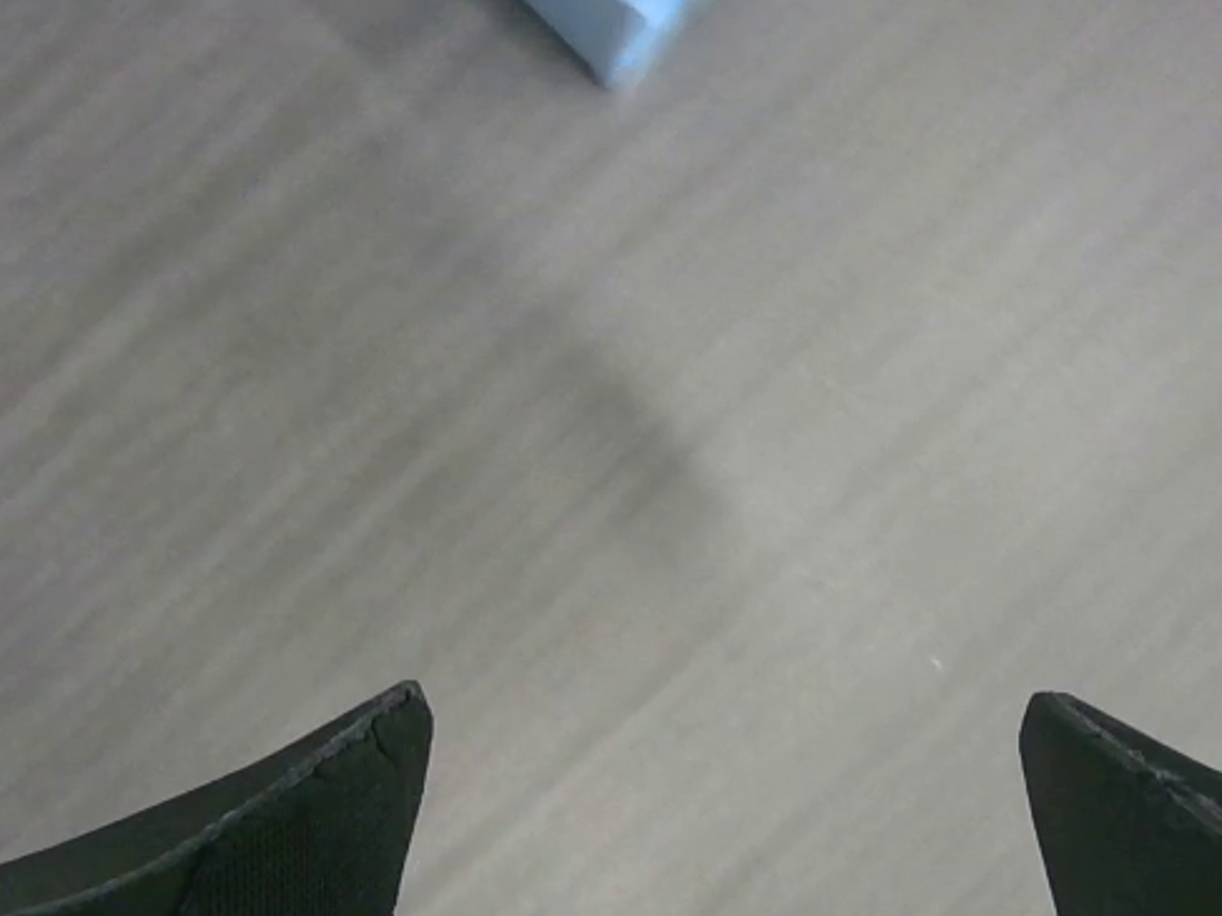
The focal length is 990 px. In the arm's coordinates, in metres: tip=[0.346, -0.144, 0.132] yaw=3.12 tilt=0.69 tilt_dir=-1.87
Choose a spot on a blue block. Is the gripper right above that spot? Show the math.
Blue block: at (618, 21)
Where the gripper would land: (641, 561)
Offset right in the image ≈ -0.007 m
Offset up in the image ≈ 0.119 m
Image right, in the arm's axes = (cos(yaw), sin(yaw)) = (cos(3.12), sin(3.12)) = (-1.000, 0.022)
Image up, in the arm's axes = (-sin(yaw), cos(yaw)) = (-0.022, -1.000)
Move = offset right × image right + offset up × image up = -0.007 × (-1.000, 0.022) + 0.119 × (-0.022, -1.000) = (0.004, -0.119) m
New position = tip + move = (0.346, -0.144) + (0.004, -0.119) = (0.350, -0.263) m
Length of the move = √(0.004² + (-0.119)²) = 0.119 m
Lined up (within 0.02 m)? 0.119 ≥ 0.02, so no
